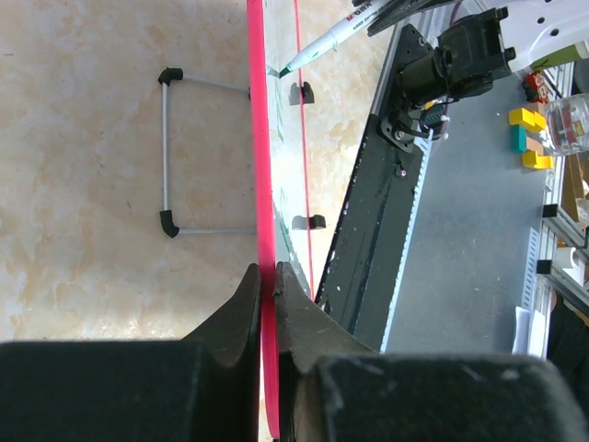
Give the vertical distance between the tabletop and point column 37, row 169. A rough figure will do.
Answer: 0 mm
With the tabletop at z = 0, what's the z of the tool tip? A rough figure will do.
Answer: 226 mm
